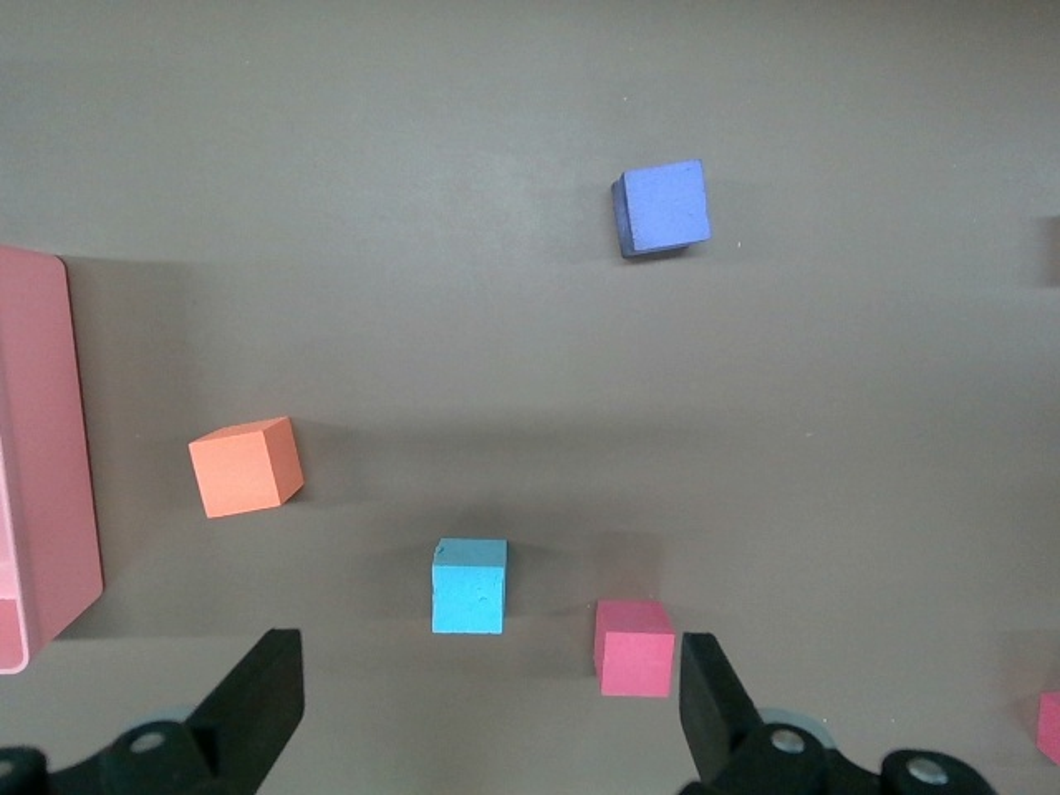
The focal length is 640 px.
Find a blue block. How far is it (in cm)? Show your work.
Pixel: (660, 199)
Edges: (654, 166), (668, 249)
Apparent span = √((668 - 654)² + (249 - 166)²) = 84 px
Physical span ≈ 6.1 cm
Distance = focal length · physical span / apparent span = 640 · 6.1 / 84 = 46.5 cm
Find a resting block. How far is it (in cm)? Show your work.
Pixel: (469, 567)
Edges: (469, 539), (469, 633)
Apparent span = 633 - 539 = 94 px
Physical span ≈ 7.9 cm
Distance = focal length · physical span / apparent span = 640 · 7.9 / 94 = 53.8 cm
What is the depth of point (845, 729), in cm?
62.0
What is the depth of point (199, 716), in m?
0.114
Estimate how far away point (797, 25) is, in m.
0.510
